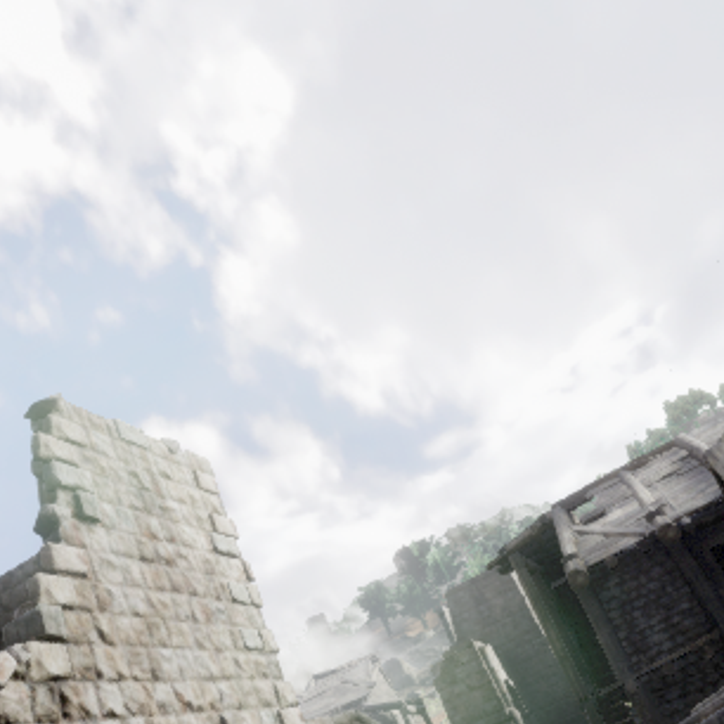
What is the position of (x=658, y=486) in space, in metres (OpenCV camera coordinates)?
(8.72, 3.90, 23.26)

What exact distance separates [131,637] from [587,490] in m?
20.3

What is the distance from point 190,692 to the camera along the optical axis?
30.5ft

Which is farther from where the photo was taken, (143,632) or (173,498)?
(173,498)

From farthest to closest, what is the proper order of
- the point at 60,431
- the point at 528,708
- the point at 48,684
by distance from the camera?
the point at 528,708 → the point at 60,431 → the point at 48,684

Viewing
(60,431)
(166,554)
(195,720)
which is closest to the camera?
(195,720)

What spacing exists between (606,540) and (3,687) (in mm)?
17930

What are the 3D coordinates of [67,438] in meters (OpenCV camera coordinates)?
(-4.05, 1.11, 9.95)

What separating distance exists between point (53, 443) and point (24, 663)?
10.5ft

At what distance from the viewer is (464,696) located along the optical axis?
35.7m

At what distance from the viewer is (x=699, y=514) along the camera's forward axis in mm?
20489

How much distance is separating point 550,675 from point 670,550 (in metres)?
24.7

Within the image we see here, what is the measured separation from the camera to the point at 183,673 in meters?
9.38

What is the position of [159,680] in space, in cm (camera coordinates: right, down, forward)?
(-251, 397, 886)

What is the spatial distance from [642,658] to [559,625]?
8107 mm

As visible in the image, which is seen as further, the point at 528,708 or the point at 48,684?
the point at 528,708

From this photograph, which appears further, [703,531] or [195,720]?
[703,531]

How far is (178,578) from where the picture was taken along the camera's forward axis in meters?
10.6

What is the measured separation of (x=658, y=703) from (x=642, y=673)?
2.54 ft

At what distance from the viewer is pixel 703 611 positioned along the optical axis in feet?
63.9

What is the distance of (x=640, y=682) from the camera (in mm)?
19267

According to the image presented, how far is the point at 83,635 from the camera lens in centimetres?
811

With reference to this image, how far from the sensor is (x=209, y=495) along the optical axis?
12978 mm
